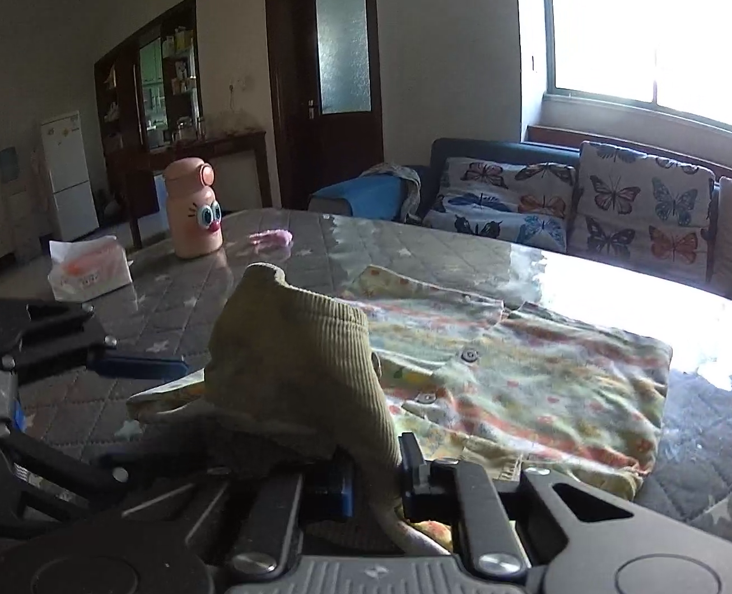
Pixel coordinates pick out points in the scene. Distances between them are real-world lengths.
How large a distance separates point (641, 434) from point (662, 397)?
55 millimetres

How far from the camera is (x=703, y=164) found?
1.566 m

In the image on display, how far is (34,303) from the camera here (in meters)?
0.184

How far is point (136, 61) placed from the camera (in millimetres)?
3500

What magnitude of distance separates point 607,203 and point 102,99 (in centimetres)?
502.5

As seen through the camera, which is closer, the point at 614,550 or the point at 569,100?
the point at 614,550

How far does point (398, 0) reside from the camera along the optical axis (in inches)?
71.62

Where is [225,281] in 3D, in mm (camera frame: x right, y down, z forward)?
(-179, -22, 514)

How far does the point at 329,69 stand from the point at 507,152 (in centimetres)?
150.7

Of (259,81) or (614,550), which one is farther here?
(259,81)

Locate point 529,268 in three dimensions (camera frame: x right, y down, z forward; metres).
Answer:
(0.208, -0.040, 0.504)

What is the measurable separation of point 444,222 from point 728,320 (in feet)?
4.411

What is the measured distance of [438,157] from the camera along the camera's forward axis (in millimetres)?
1946

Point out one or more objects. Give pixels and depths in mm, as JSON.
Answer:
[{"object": "tissue pack", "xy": [91, 273], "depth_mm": 496}]

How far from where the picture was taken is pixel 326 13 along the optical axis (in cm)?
236.8

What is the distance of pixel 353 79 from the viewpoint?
2.503 metres

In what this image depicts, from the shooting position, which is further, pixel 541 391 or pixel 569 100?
pixel 569 100

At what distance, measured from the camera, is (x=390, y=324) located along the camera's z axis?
0.394 meters
